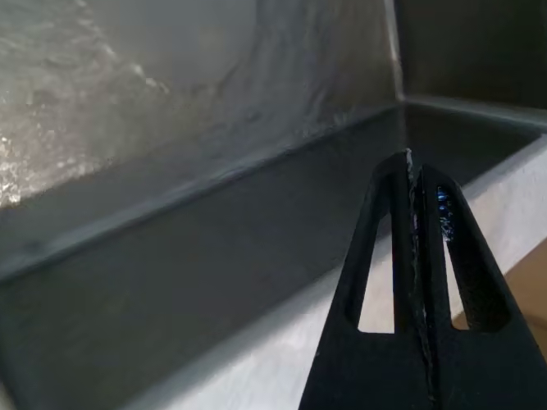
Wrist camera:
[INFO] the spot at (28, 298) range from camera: 41.8 centimeters
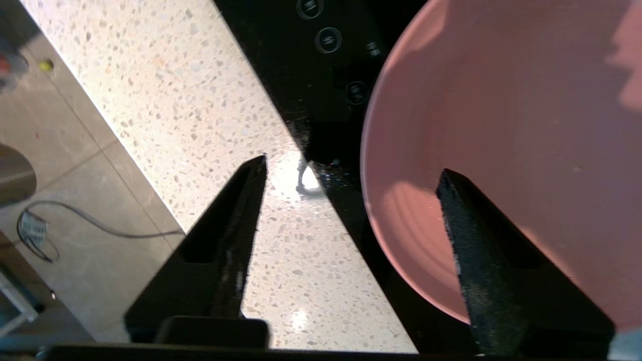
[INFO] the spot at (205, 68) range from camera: 18.7 centimeters
